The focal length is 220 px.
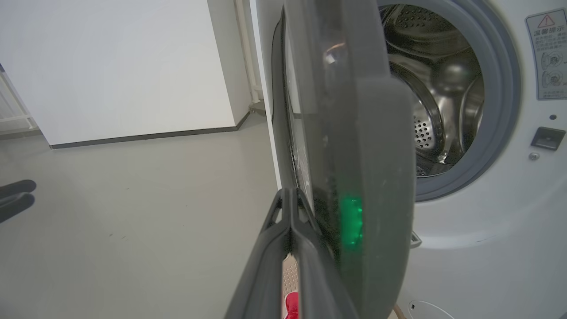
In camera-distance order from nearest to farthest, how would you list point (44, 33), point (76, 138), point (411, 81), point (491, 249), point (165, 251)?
point (491, 249), point (411, 81), point (165, 251), point (44, 33), point (76, 138)

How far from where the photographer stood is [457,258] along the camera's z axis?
309mm

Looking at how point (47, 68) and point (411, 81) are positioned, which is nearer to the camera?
point (411, 81)

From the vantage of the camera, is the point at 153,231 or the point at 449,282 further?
the point at 153,231

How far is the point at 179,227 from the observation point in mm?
819

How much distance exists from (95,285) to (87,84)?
1.810m

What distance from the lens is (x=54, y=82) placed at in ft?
5.682

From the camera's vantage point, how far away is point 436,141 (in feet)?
1.937

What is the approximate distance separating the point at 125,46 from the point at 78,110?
30.95 inches

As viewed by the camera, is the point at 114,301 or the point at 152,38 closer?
the point at 114,301

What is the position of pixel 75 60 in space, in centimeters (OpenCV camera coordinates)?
(-159.5, -77.7, 164.8)

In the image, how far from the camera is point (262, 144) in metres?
1.434

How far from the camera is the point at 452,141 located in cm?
54.9

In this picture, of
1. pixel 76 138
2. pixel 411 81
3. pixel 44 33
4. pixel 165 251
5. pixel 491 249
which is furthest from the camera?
pixel 76 138

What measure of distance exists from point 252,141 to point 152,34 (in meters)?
1.060

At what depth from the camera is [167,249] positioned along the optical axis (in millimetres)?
727

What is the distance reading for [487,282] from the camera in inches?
11.21

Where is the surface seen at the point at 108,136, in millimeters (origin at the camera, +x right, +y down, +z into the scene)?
(-1559, -208, 1972)

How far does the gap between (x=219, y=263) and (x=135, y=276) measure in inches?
9.98

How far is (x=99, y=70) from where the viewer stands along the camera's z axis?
1.681 metres

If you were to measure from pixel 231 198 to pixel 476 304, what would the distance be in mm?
809

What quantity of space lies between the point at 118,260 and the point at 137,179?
1.998 ft

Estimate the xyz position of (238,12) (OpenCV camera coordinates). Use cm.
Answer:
(-32.4, -117.1, 171.3)
